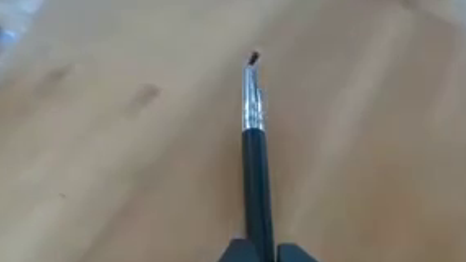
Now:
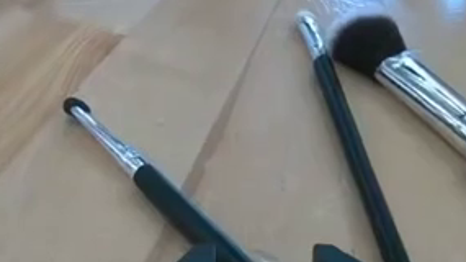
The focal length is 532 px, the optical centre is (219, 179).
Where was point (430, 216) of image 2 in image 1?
out of view
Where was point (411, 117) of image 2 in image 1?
out of view
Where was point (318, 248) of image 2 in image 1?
on the gripper
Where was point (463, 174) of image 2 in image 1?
out of view
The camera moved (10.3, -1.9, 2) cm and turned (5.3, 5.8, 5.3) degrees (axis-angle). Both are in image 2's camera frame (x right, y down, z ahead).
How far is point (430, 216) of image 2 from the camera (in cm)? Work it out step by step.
Match in image 1: out of view, so can't triangulate
Depth by eye: about 13.9 cm
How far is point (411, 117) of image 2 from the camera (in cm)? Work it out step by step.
Match in image 1: out of view, so can't triangulate
Depth by eye: about 17.1 cm
